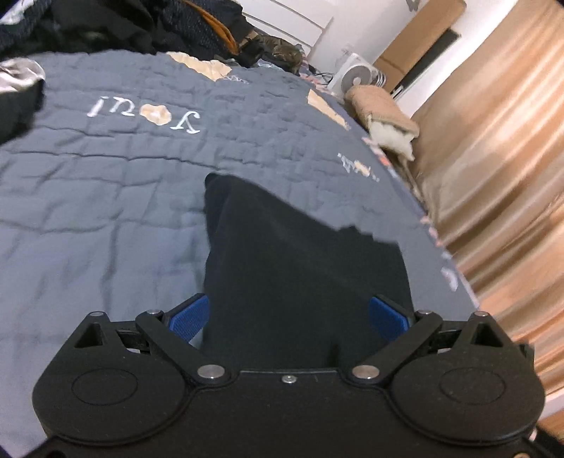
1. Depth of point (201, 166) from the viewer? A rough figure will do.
0.35 m
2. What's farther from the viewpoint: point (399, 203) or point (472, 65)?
point (472, 65)
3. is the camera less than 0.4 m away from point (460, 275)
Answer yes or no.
no
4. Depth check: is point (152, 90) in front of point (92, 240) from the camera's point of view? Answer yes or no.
no
